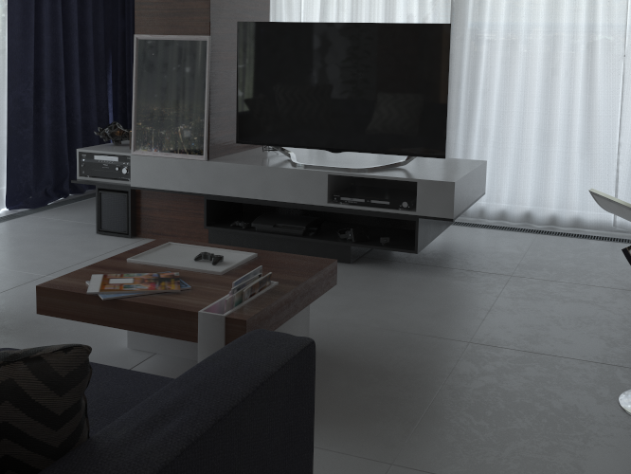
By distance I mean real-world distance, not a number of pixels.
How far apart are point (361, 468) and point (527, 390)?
0.84 m

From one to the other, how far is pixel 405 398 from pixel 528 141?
3073 millimetres

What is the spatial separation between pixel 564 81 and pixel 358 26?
5.53 feet

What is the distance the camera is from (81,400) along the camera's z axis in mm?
1402

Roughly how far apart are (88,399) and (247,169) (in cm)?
268

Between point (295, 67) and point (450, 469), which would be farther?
point (295, 67)

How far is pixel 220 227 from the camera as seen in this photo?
4762 millimetres

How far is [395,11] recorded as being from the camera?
5683 millimetres

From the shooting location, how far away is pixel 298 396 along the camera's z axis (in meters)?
1.93

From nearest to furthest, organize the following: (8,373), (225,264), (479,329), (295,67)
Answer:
(8,373)
(225,264)
(479,329)
(295,67)

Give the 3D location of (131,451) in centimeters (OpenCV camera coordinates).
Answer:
(-30, 35, 142)

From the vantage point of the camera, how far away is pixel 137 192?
4967 mm

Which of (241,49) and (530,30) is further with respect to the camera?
(530,30)

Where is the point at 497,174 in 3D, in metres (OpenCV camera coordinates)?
(1.22, -0.42, 5.60)

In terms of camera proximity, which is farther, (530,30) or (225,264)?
(530,30)

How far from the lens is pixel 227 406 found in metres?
1.61

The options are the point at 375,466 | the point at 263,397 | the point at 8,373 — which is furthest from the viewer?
the point at 375,466

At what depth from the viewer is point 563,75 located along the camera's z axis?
212 inches

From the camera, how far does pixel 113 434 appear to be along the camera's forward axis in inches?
58.0

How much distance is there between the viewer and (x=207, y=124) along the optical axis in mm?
4665

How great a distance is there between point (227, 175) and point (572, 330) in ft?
6.62

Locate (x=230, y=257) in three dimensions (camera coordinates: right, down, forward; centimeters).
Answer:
(-33, 8, 328)

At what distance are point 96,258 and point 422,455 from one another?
256 cm
